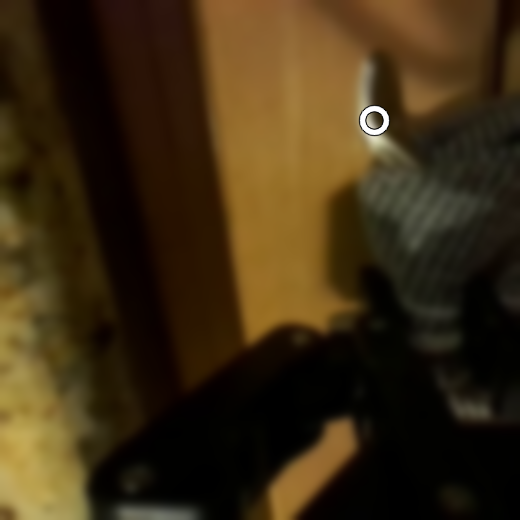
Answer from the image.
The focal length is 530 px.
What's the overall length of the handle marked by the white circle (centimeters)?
3.2 cm
